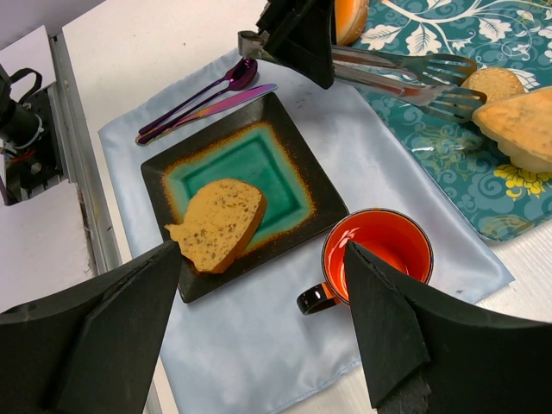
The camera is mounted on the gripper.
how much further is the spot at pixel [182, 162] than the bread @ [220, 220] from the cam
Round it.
7 cm
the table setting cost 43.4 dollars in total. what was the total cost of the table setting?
43.4 dollars
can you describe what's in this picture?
a table set with a slice of bread on a dark square plate with a green center, an orange-red mug, purple utensils on a pale blue cloth, and tongs near more bread on a teal patterned surface.
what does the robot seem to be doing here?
it seems to be serving bread onto a plate with tongs.
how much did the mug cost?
can't tell from the photo
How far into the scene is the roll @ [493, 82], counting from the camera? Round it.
36 cm
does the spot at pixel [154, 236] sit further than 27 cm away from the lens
yes
